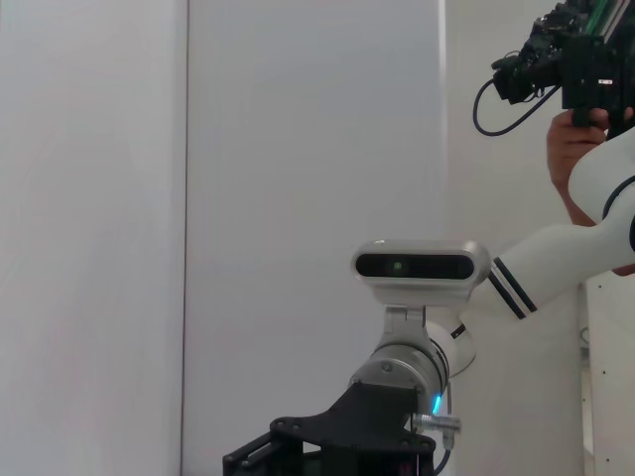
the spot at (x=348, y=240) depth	81.5cm
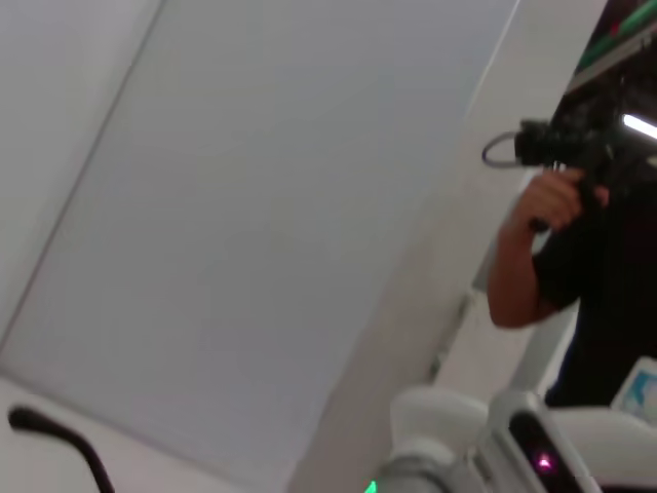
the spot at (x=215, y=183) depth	70.3cm
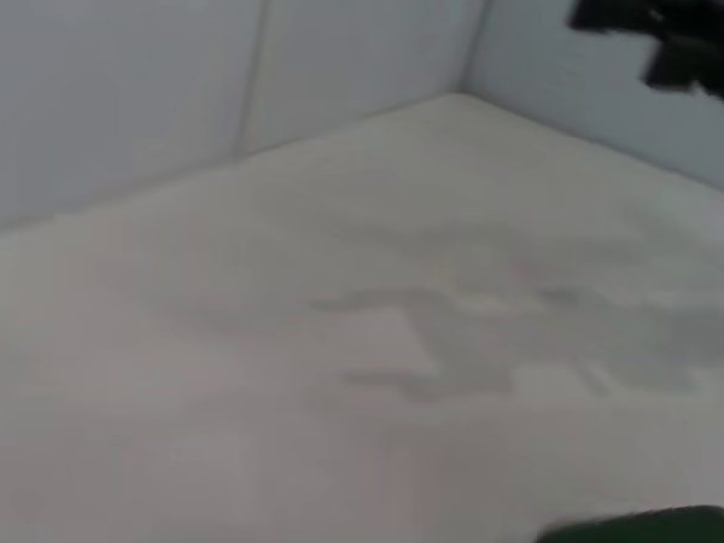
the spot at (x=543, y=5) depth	69.9cm
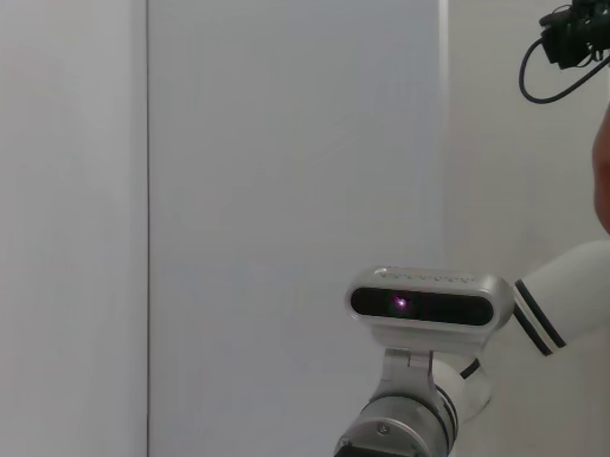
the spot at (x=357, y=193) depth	84.9cm
